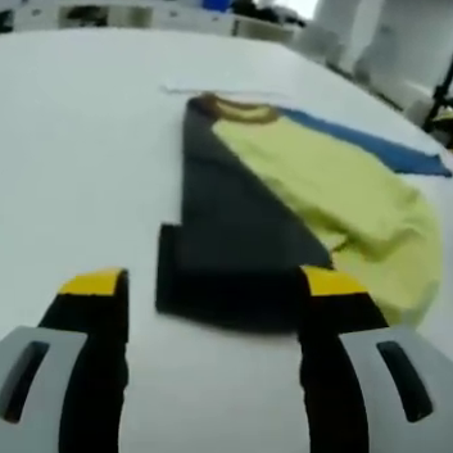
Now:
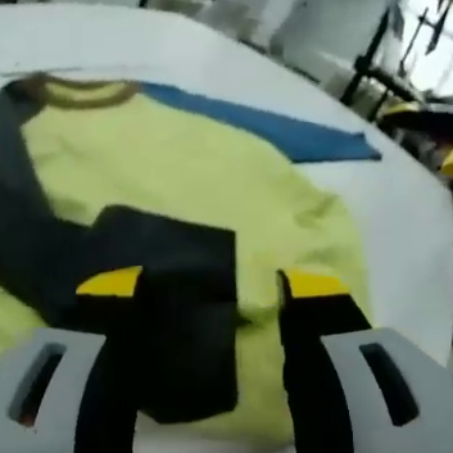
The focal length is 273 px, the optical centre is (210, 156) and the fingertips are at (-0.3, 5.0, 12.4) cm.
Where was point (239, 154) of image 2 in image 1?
[359, 163]
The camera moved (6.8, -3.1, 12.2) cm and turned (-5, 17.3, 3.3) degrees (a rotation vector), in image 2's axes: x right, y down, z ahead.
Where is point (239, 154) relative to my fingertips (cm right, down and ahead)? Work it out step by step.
In image 1: (359, 163)
Lens distortion: too large to triangulate
Depth by eye ≈ 27.4 cm
Right of the camera = (x − centre x) × depth / focal length = (239 − 210) × 27.4 / 273 = 2.9 cm
Down from the camera = (y − centre y) × depth / focal length = (154 − 156) × 27.4 / 273 = -0.2 cm
From the fingertips = (right, down, depth) − fingertips = (2.9, -0.2, 27.4) − (-0.3, 5.0, 12.4) = (3.2, -5.2, 15.0) cm
Between the fingers? no
